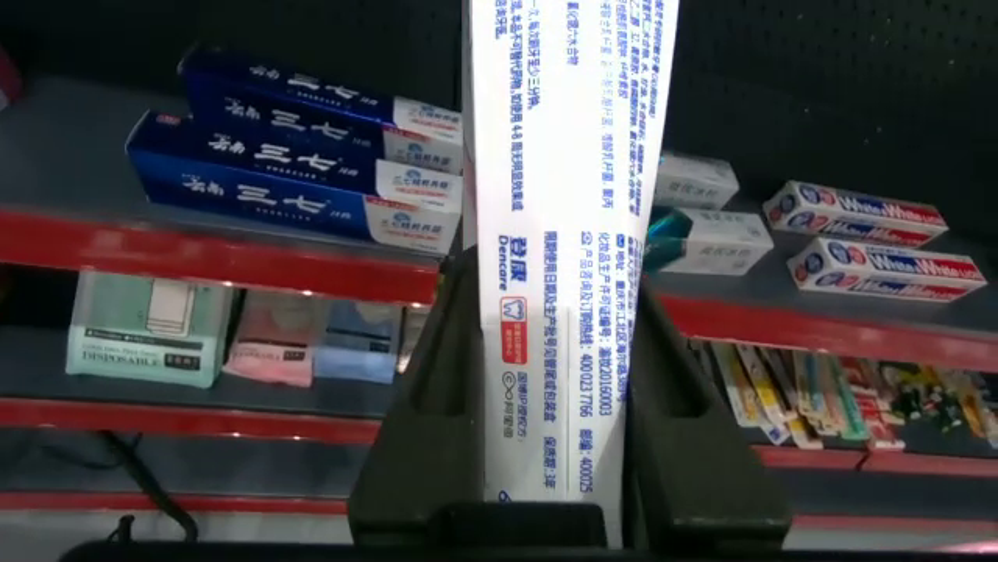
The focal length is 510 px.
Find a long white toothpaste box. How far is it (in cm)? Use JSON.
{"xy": [850, 267], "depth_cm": 48.5}
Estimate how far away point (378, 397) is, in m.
0.767
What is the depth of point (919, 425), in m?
0.975
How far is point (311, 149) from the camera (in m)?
0.378
